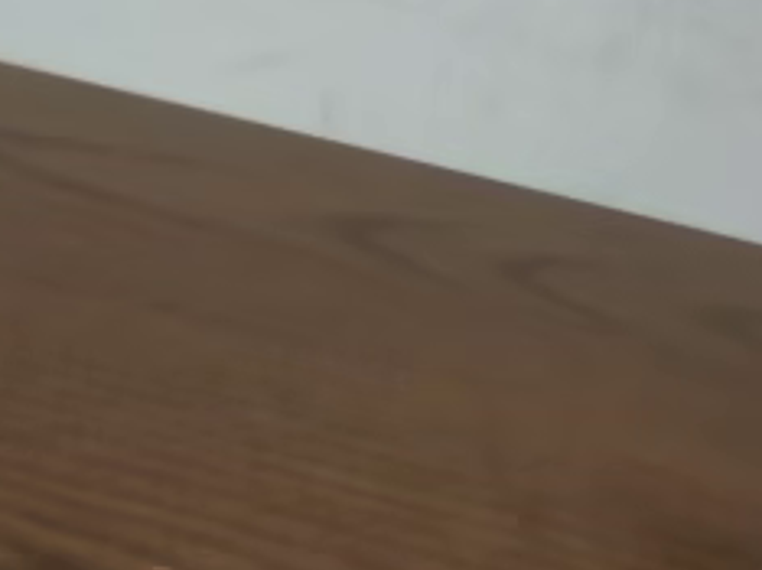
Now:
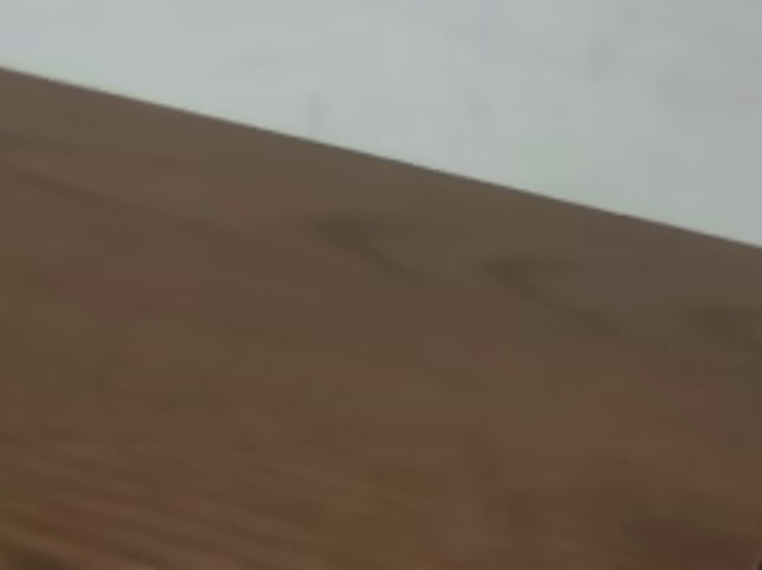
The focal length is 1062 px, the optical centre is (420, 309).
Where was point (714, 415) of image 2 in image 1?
[727, 415]
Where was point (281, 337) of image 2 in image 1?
[293, 335]
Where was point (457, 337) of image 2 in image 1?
[469, 336]
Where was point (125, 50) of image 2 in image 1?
[138, 48]
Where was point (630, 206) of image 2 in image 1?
[642, 206]
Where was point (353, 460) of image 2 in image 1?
[364, 459]
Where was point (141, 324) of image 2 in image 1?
[153, 321]
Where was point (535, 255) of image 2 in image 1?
[547, 255]
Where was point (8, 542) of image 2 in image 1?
[20, 538]
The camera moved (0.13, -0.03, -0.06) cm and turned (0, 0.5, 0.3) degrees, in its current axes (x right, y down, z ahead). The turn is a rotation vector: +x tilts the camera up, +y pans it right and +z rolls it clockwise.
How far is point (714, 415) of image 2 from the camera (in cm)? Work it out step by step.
Match in image 1: (727, 415)
Lens distortion: small
With the camera's turn undone = (727, 415) rotated by (0, -0.5, -0.3) degrees = (718, 413)
Disparity in x = 718 - 714 = 4 px, too small to triangulate
Depth ≈ 47.2 cm
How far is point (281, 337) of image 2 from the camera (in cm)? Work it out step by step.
Match in image 1: (293, 335)
Lens distortion: small
With the camera's turn undone = (293, 335) rotated by (0, -0.5, -0.3) degrees = (284, 336)
Disparity in x = 284 - 281 = 3 px, too small to triangulate
Depth ≈ 44.6 cm
